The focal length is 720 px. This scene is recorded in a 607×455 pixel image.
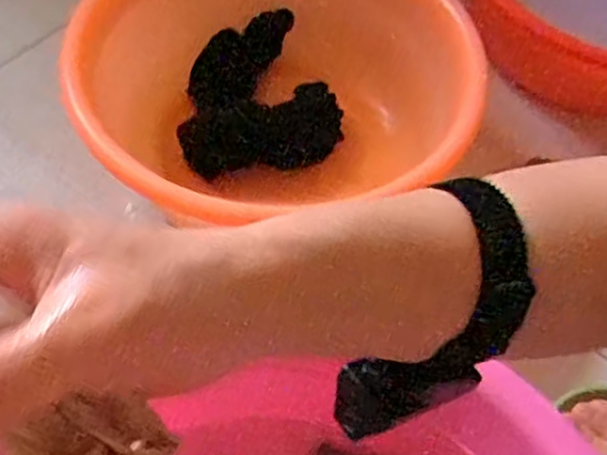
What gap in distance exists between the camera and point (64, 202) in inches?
26.74

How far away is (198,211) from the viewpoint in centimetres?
56.2

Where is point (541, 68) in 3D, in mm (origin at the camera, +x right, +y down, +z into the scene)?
(247, -165, 763)

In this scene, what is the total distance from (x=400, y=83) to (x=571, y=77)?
0.597ft

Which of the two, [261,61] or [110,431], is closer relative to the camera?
[110,431]

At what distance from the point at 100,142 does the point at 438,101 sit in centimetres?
34.2

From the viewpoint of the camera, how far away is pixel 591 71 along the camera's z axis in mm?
746

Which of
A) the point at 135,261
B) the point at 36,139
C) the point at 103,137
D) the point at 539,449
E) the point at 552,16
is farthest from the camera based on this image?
the point at 552,16

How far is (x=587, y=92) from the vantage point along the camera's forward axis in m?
0.778

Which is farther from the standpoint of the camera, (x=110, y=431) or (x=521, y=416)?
(x=521, y=416)

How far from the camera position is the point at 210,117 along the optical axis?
0.743 meters

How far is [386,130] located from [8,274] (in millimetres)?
599

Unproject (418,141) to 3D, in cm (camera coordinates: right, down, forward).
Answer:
(11.8, -8.8, 75.1)

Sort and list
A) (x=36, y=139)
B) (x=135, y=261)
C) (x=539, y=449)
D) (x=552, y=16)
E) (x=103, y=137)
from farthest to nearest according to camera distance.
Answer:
(x=552, y=16)
(x=36, y=139)
(x=103, y=137)
(x=539, y=449)
(x=135, y=261)

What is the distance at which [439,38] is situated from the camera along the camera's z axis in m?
0.719

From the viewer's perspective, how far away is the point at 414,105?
746 millimetres

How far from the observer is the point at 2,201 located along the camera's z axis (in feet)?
2.275

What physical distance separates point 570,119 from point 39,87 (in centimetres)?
59.0

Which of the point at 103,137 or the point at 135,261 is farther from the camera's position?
the point at 103,137

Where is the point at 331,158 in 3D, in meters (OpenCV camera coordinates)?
(0.030, -0.073, 0.770)

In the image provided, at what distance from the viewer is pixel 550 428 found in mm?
440

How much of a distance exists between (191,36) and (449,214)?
58.0 cm

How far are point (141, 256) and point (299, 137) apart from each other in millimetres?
558
